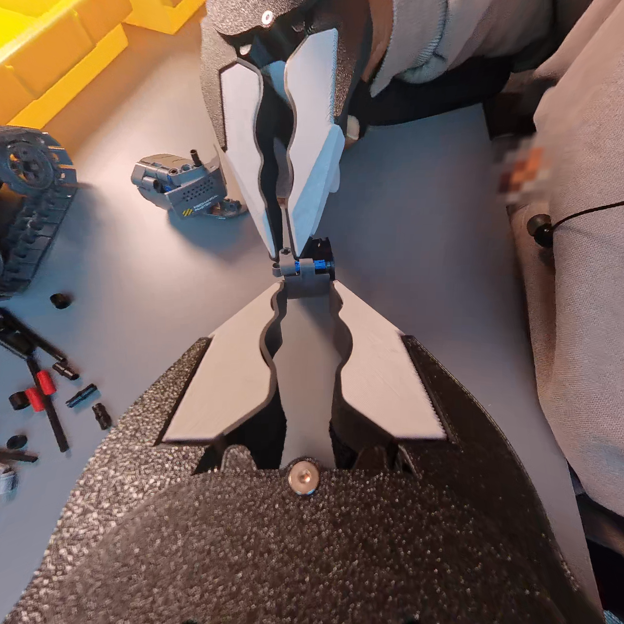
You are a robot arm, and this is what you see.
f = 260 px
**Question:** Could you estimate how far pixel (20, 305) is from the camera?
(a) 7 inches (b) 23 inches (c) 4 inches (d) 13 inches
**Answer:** a

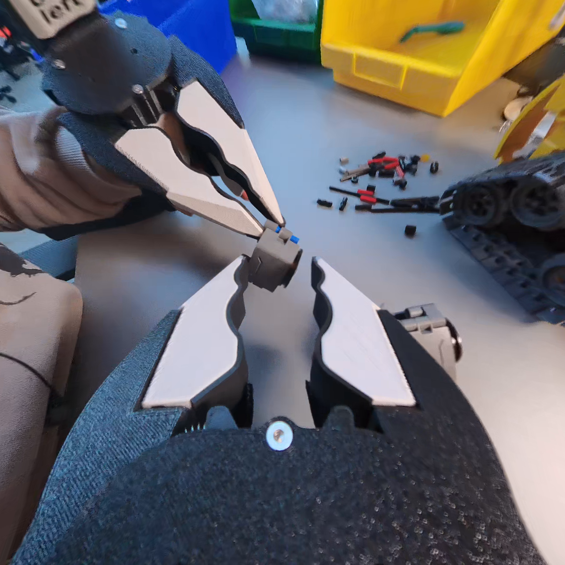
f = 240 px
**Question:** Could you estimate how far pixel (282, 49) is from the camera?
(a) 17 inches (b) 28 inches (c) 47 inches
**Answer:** a

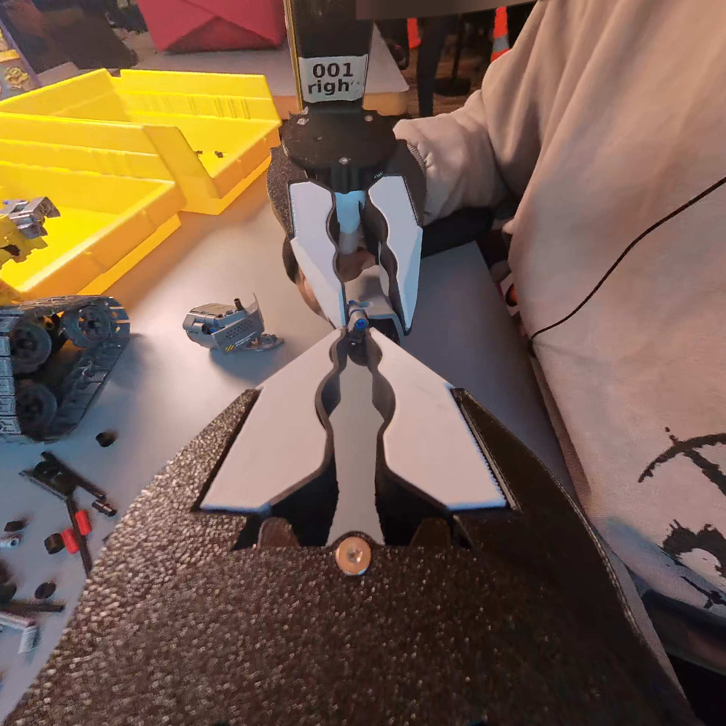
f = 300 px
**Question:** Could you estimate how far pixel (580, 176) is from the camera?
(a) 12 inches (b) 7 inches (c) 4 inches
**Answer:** b

